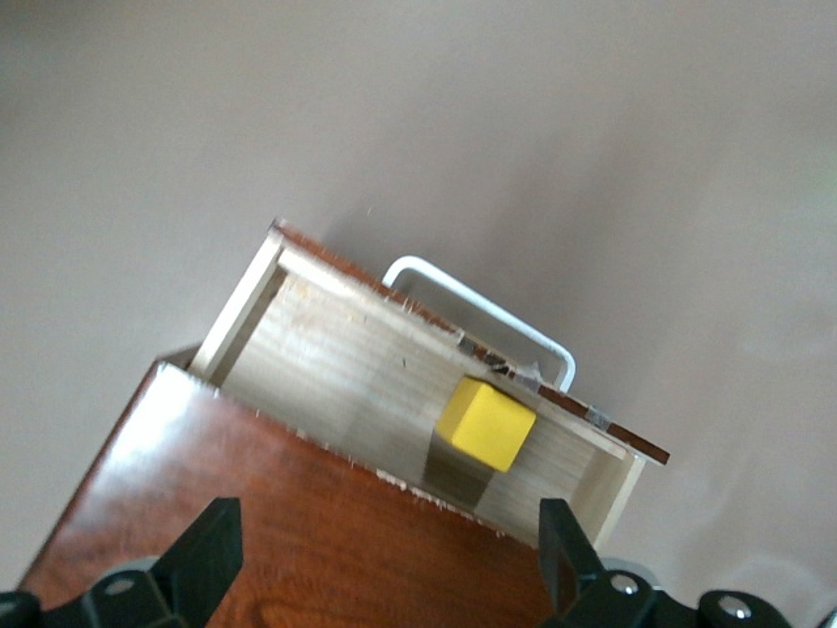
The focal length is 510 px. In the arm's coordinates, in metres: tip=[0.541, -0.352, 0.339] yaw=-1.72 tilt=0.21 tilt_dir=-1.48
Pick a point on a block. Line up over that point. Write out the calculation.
Block: at (487, 424)
Going straight down, the gripper lands at: (350, 390)
Error right in the picture ≈ 0.093 m
Error up in the picture ≈ -0.020 m
Picture right, in the arm's axes = (cos(yaw), sin(yaw)) = (cos(-1.72), sin(-1.72)) = (-0.149, -0.989)
Picture up, in the arm's axes = (-sin(yaw), cos(yaw)) = (0.989, -0.149)
Move = error right × picture right + error up × picture up = 0.093 × (-0.149, -0.989) + (-0.020) × (0.989, -0.149) = (-0.034, -0.089) m
Goal = tip + move = (0.541, -0.352) + (-0.034, -0.089) = (0.507, -0.441) m
Length of the move = √((-0.034)² + (-0.089)²) = 0.095 m
Lined up before the move (within 0.02 m)? 0.095 ≥ 0.02, so no
